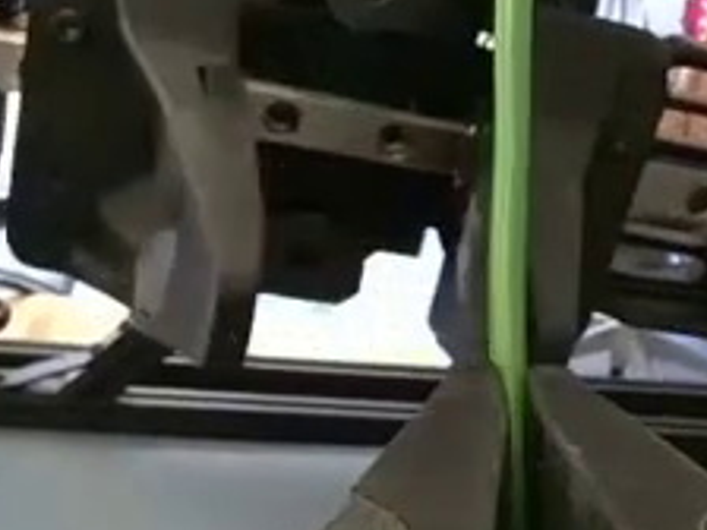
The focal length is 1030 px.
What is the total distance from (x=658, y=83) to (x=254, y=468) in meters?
0.416

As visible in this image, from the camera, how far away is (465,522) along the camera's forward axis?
2.76 inches

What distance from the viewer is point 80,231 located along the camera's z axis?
16.8 cm

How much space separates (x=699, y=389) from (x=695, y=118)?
1.667 feet

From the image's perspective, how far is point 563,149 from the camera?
0.150 meters

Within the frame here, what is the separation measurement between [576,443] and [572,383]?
0.049 feet

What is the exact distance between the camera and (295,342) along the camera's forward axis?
0.663 meters

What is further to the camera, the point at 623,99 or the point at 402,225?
the point at 402,225

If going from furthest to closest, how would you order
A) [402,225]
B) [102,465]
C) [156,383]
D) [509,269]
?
[156,383]
[102,465]
[402,225]
[509,269]

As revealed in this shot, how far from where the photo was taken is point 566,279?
4.99 inches

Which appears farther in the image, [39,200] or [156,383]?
[156,383]

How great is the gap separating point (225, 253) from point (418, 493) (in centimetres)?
5.0

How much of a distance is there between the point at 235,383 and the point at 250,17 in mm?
441

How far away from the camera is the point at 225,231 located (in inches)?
4.73

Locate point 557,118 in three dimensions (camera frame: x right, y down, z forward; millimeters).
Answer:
(32, -23, 156)

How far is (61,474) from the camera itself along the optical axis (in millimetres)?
520

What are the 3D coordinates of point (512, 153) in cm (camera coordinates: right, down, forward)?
(1.8, -1.3, 11.5)

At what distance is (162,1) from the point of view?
15.0 centimetres

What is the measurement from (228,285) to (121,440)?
0.467m

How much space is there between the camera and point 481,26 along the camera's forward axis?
7.25 inches

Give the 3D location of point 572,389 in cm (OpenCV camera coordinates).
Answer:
(2.1, 1.2, 9.7)

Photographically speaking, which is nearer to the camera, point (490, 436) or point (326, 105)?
point (490, 436)

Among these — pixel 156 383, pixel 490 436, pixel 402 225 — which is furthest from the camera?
pixel 156 383
